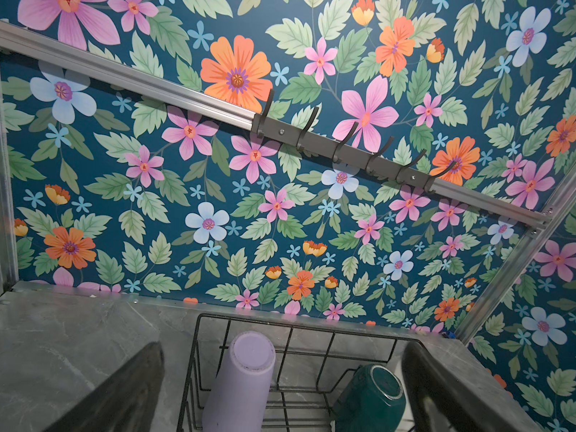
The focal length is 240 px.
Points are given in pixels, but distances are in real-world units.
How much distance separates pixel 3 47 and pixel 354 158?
0.547 metres

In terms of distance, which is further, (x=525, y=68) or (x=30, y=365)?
(x=525, y=68)

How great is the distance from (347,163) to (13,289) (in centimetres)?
68.0

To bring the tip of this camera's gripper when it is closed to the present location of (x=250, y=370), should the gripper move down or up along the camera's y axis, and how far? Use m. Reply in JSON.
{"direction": "down", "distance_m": 0.118}

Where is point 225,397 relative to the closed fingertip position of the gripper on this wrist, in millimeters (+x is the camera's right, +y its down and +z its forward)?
(-74, 156, 198)

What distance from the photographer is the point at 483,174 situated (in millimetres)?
583

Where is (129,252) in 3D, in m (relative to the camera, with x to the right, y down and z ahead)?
(-0.328, 0.070, 0.494)

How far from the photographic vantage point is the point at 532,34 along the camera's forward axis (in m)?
0.471

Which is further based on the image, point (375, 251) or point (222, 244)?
point (375, 251)

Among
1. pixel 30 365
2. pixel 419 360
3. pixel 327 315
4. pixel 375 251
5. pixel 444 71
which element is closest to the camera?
pixel 419 360

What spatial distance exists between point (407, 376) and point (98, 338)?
0.508m

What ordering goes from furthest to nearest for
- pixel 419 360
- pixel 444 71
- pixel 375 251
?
pixel 375 251, pixel 444 71, pixel 419 360

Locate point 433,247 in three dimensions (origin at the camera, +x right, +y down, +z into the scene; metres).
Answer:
(0.390, 0.081, 0.653)

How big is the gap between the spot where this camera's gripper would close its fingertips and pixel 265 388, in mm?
255

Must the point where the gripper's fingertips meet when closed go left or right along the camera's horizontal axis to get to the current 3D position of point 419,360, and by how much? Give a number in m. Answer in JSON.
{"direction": "right", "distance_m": 0.047}

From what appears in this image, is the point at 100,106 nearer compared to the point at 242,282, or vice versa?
the point at 100,106

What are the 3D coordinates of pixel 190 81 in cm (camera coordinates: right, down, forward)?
(-16.2, -21.0, 40.3)

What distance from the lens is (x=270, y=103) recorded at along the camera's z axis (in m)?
0.377

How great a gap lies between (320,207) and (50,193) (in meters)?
0.513

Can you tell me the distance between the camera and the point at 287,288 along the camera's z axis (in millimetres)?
608

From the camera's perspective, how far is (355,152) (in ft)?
1.522

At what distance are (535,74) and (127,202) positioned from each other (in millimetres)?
848

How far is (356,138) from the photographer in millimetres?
494

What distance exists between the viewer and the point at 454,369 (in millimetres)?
636

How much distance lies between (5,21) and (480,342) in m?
1.254

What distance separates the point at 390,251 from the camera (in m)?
0.630

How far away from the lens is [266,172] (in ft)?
1.610
